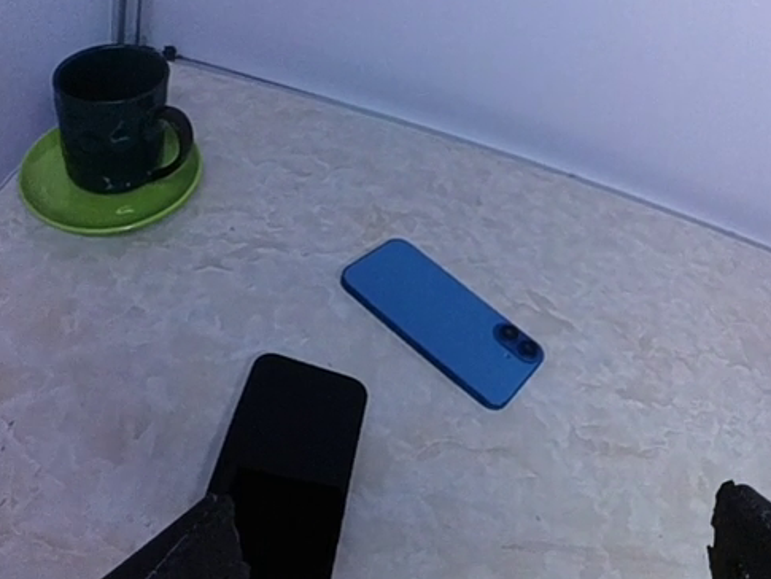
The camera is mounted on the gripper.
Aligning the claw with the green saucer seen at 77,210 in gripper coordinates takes 284 mm left and 35 mm down.
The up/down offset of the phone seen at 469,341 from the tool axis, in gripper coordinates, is 137 mm down.
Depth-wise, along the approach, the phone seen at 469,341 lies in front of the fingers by 255 mm.
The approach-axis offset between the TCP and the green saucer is 255 mm.
